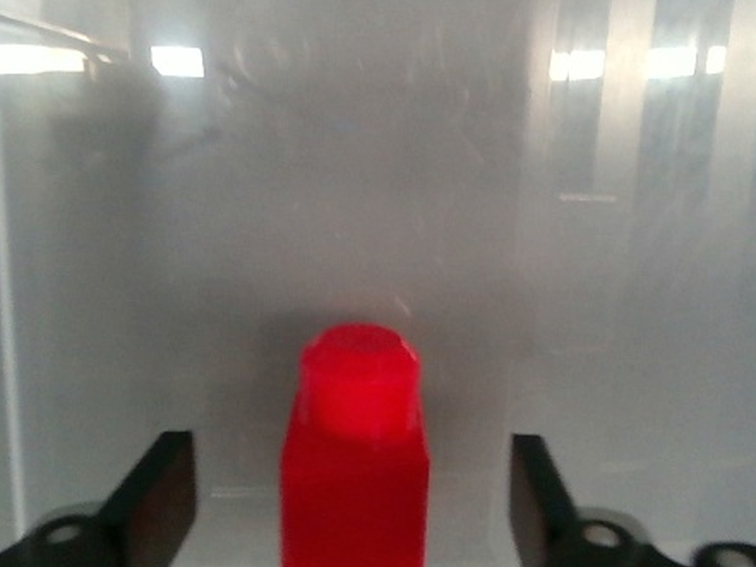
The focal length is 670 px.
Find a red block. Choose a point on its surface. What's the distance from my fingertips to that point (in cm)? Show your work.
Where the fingertips would meet: at (351, 484), depth ≈ 16.4 cm
Red block: at (355, 537), depth ≈ 13.4 cm
Forward = object depth − fingertip depth = 13.4 − 16.4 = -3.0 cm
Right of the fingertips ≈ 0.3 cm
Down from the fingertips ≈ -0.1 cm
Straight-line distance = √(forward² + right² + down²) = √((-3.0)² + 0.3² + (-0.1)²) = 3.0 cm
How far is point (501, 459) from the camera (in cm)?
17.2
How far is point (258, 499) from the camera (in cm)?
17.2
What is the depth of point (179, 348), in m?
0.163
